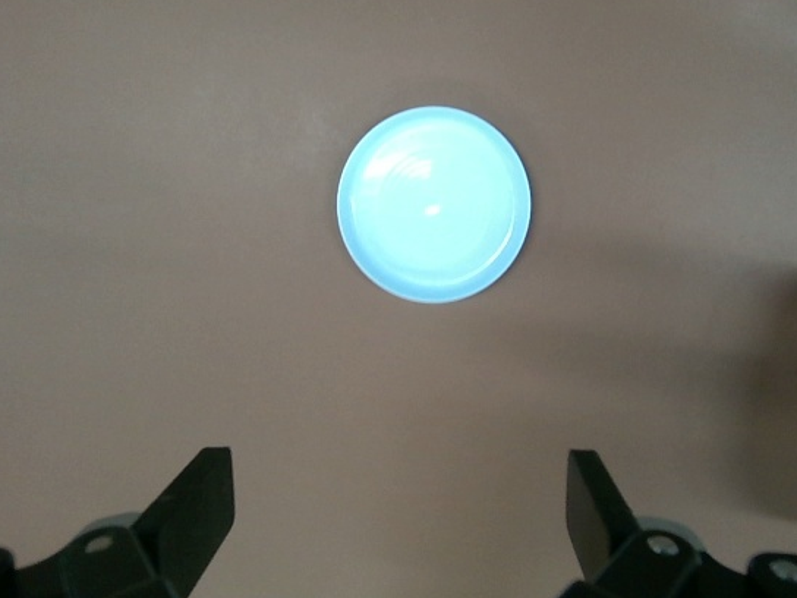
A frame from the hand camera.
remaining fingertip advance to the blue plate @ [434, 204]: 16 inches
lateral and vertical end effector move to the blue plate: Right 0 inches; up 3 inches
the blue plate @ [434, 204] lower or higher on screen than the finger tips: Higher
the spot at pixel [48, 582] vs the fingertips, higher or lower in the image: Lower
